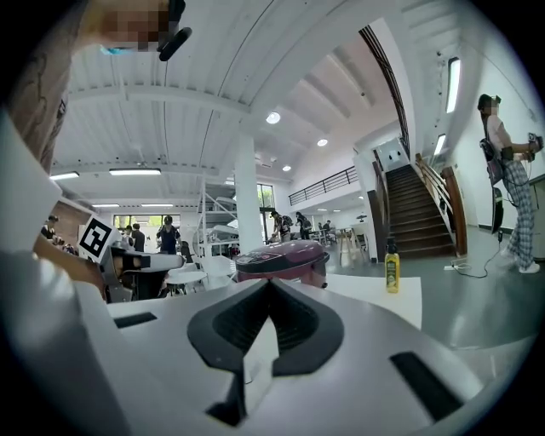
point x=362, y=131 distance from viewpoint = 506.7 cm.
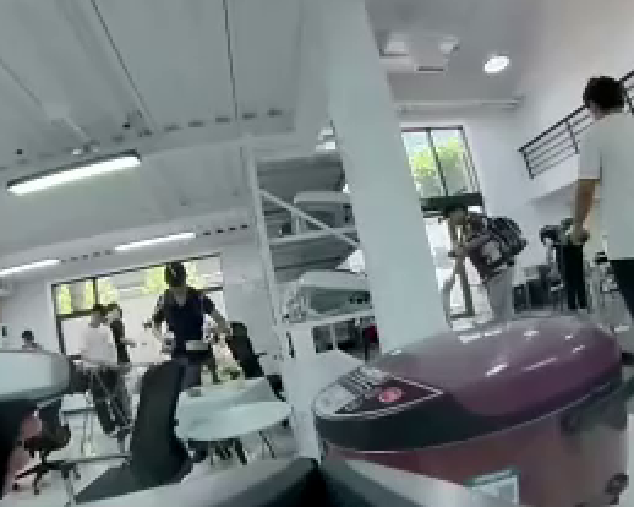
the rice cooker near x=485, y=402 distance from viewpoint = 27.0 cm.
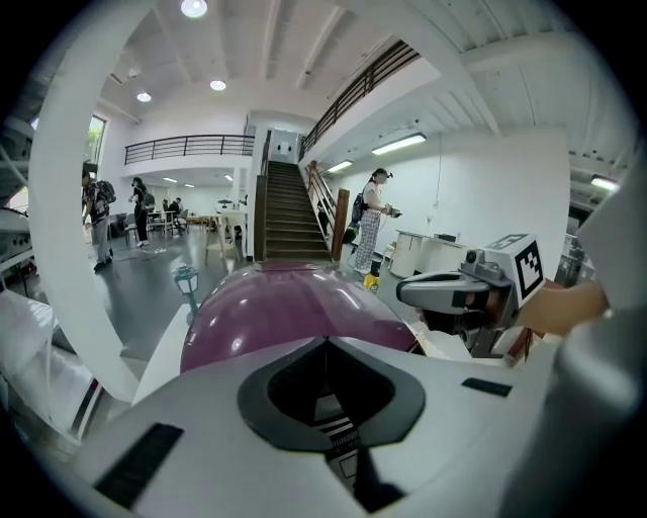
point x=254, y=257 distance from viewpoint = 232.7 cm.
